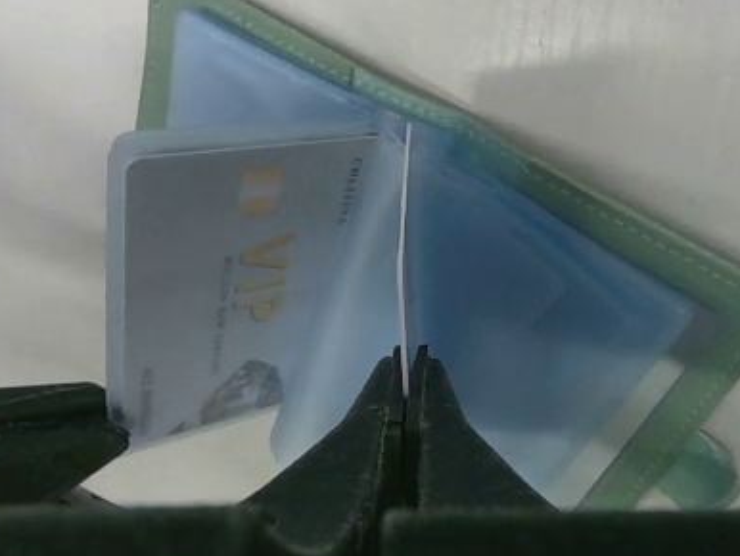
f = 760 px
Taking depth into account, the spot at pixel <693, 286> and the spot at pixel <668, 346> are 1.5 centimeters apart.
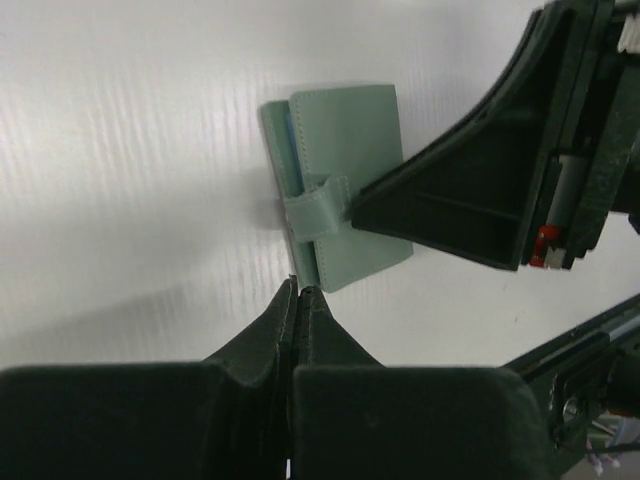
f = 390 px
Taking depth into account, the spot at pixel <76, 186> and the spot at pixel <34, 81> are 4.1 centimeters apart.
